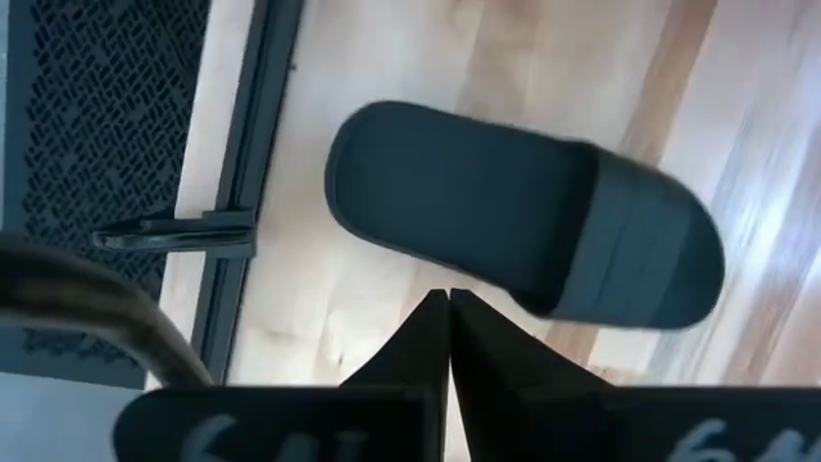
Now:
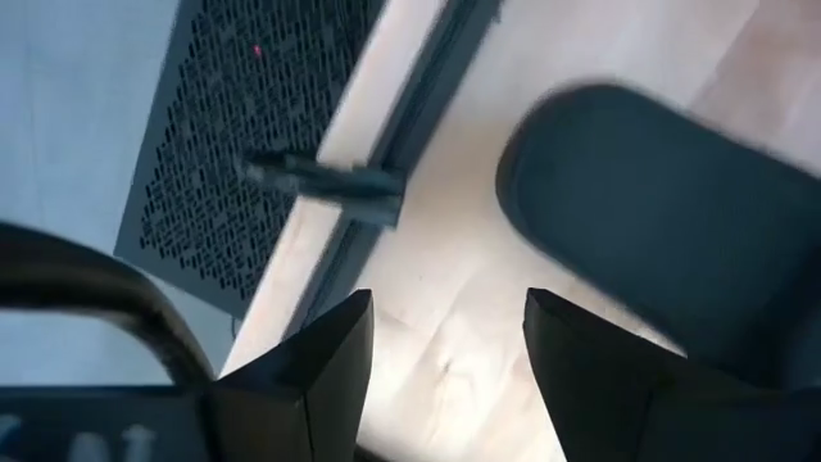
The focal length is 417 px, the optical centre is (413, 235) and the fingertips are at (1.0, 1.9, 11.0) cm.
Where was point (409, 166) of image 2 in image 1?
[255, 202]
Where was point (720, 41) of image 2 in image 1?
[462, 49]
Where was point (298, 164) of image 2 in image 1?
[154, 225]
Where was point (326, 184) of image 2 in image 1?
[185, 234]
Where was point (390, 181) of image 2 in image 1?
[241, 218]
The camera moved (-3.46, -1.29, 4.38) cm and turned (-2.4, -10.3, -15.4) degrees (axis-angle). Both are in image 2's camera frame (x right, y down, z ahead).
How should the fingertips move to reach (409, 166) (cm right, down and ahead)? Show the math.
Same point in image 1: (255, 202)
Lens distortion: small
Without the rotation = (255, 202) rotated by (2.4, 10.3, 15.4) degrees = (350, 157)
Disparity in x = 350 - 409 = -59 px
Pixels from centre = 350 - 413 = -63 px
Depth = (focal length × move right - pixels from centre × move ahead) / disparity = (417 × (-3.46) - (-63) × 4.38) / (-59) = (-1442.82 - (-275.94)) / (-59) = -1166.88 / (-59) = 19.8 cm
Right of the camera = (x - centre x) × depth / focal length = (409 - 413) × 19.8 / 417 = -0.2 cm
Down from the camera = (y - centre y) × depth / focal length = (166 - 235) × 19.8 / 417 = -3.3 cm
Offset = (right, down, depth) - fingertips = (-0.2, -3.3, 19.8) - (1.0, 1.9, 11.0) = (-1.2, -5.2, 8.8) cm
Would the fingertips close on that exact spot? no
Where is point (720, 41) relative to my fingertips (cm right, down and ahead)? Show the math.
Same point in image 1: (462, 49)
Lens distortion: small
Without the rotation = (462, 49) rotated by (2.4, 10.3, 15.4) degrees = (596, 50)
Disparity in x = 596 - 720 = -124 px
Pixels from centre = 596 - 413 = 183 px
Depth = (focal length × move right - pixels from centre × move ahead) / disparity = (417 × (-3.46) - 183 × 4.38) / (-124) = (-1442.82 - 801.54) / (-124) = -2244.36 / (-124) = 18.1 cm
Right of the camera ≈ 13.5 cm
Down from the camera ≈ -8.6 cm
Offset = (right, down, depth) - fingertips = (13.5, -8.6, 18.1) - (1.0, 1.9, 11.0) = (12.5, -10.5, 7.1) cm
Would the fingertips close on that exact spot? no
